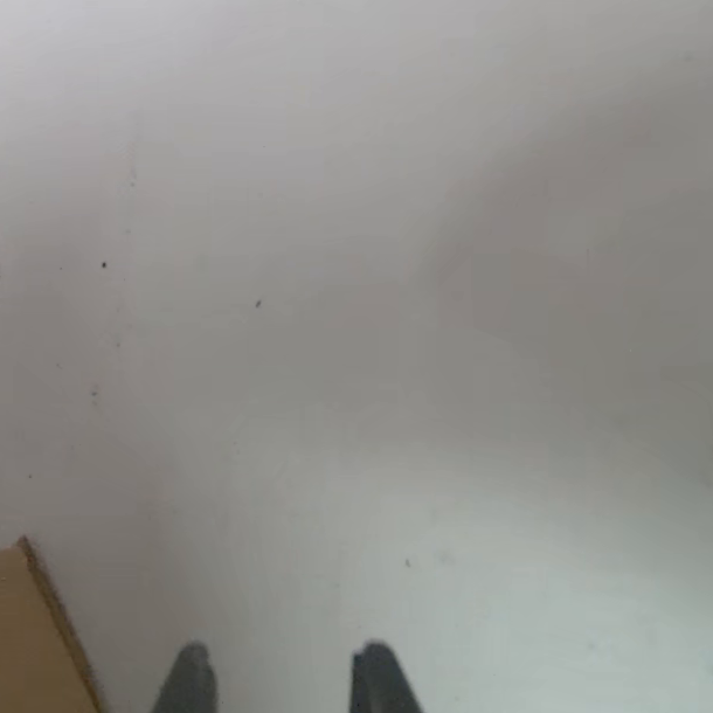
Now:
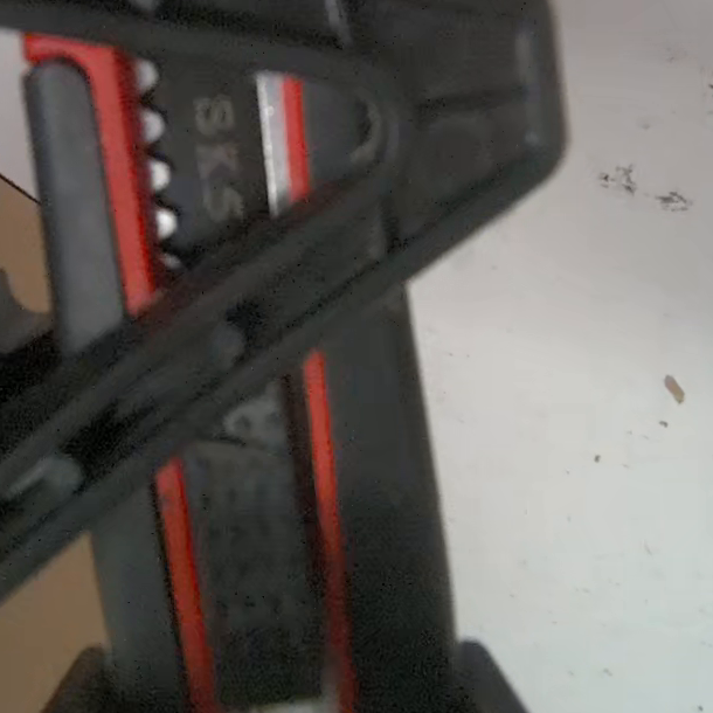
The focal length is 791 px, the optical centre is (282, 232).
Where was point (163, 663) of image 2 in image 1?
moved
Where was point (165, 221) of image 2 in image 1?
moved
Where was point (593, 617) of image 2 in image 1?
out of view
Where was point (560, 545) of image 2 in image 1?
out of view
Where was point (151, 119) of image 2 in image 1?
moved
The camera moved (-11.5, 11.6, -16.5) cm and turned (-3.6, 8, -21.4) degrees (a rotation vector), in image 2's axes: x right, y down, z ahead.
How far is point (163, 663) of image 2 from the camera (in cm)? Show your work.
In image 1: it moved, so can't triangulate
Estimated depth ≈ 7.8 cm
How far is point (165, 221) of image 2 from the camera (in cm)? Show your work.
In image 1: it moved, so can't triangulate
Estimated depth ≈ 7.0 cm
